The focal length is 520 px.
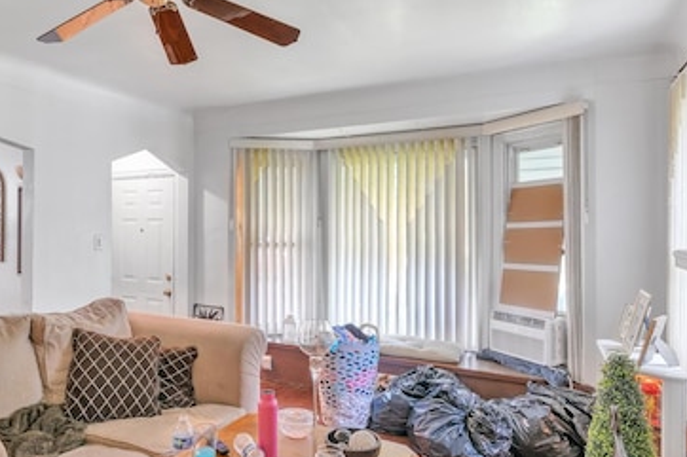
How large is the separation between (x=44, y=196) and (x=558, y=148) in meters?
3.71

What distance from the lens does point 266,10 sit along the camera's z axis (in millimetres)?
2594

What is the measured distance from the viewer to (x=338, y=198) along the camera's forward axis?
4.95 meters

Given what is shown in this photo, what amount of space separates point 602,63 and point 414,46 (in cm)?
127

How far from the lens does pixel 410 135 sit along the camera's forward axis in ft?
15.3

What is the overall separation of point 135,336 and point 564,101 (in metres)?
3.16

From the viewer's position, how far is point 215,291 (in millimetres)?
4819

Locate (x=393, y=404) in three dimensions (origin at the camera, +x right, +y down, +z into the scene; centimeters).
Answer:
(31, 120, 366)

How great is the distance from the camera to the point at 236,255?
4798mm

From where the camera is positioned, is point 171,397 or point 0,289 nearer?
point 171,397

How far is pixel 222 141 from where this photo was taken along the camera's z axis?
483 cm

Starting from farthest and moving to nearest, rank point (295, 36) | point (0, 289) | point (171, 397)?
point (0, 289), point (171, 397), point (295, 36)

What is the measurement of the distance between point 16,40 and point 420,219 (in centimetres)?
331

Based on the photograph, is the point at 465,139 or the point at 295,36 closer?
the point at 295,36

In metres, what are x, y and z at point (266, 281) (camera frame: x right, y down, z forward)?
(-0.76, 0.50, 4.92)

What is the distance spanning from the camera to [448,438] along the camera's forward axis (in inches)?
128

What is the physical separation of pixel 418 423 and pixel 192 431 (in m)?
1.89

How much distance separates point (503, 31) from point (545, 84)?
0.85 metres

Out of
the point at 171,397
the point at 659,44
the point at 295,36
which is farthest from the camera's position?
the point at 659,44

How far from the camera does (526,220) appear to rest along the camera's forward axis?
4.17 metres

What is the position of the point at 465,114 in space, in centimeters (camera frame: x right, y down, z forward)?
(86, -84, 404)

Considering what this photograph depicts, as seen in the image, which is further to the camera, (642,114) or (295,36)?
(642,114)

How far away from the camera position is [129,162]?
16.6 ft
